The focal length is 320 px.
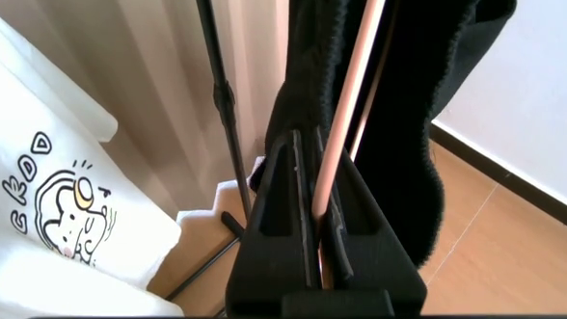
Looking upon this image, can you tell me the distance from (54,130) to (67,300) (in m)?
0.238

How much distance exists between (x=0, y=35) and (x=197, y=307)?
951mm

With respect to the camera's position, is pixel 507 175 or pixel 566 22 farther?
pixel 507 175

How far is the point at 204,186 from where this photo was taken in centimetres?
121.7

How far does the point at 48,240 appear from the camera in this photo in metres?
0.398

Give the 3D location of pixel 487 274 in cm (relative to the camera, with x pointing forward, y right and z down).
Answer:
(118.4, 77.5, 43.6)

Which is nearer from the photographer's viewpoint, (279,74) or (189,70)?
(189,70)

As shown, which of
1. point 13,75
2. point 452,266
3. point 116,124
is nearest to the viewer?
point 13,75

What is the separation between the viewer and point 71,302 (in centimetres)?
35.4

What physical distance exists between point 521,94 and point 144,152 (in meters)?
1.223

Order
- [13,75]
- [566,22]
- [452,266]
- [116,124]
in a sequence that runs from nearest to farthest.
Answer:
1. [13,75]
2. [116,124]
3. [566,22]
4. [452,266]

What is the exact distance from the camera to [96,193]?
53.4 centimetres

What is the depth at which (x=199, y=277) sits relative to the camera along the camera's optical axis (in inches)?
44.09

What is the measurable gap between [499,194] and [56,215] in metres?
1.569

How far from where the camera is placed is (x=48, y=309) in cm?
31.7

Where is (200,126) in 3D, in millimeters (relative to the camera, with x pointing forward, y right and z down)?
(960, -255, -102)

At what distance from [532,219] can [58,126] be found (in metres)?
1.641

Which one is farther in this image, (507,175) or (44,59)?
(507,175)

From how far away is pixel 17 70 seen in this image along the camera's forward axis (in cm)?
39.7

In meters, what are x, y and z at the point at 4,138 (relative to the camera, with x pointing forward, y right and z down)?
(0.357, -0.323, -0.025)

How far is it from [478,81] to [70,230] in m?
1.269

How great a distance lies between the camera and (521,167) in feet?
4.005

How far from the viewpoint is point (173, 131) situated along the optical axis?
0.892m
